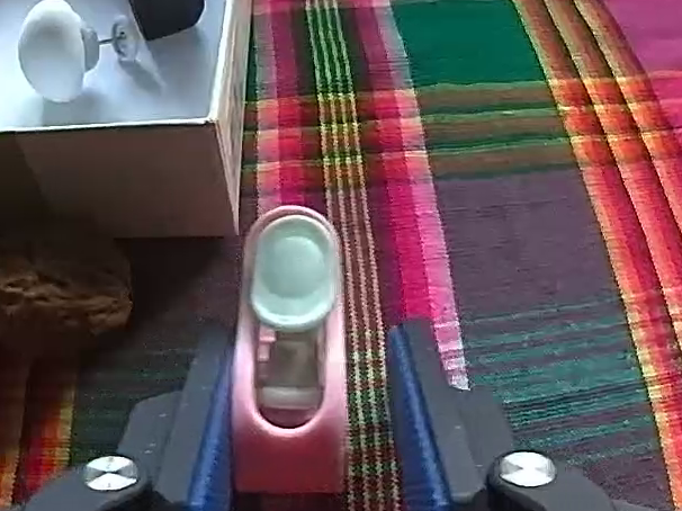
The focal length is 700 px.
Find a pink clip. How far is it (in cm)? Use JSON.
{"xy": [285, 445], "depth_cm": 10.1}
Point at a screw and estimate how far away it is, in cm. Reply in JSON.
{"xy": [528, 471], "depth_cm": 7.6}
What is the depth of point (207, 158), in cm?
12.5
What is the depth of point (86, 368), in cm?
12.9
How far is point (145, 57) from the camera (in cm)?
18.1
